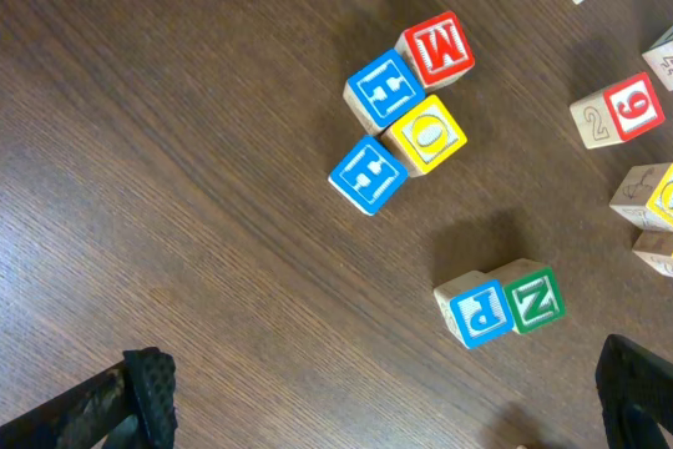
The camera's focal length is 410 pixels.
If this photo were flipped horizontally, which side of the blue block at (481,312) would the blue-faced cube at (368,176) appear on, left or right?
right
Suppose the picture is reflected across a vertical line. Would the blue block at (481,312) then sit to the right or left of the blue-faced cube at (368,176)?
left
